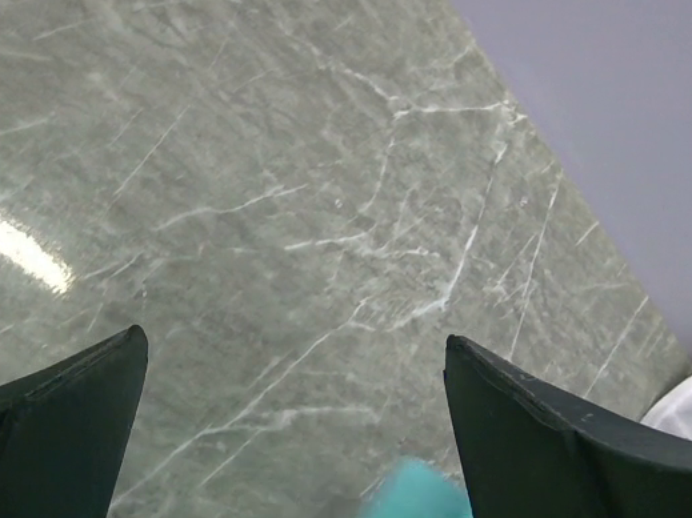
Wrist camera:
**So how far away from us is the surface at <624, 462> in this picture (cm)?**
It's 6.4 cm away.

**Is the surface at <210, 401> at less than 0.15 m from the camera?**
No.

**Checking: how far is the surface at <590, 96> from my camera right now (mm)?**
564 mm, roughly.

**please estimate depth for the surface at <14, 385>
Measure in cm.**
The camera is 9.7 cm from the surface at <14, 385>.

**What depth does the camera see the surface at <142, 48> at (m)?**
0.358 m from the camera.

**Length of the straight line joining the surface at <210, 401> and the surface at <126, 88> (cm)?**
Estimated: 22.2 cm.

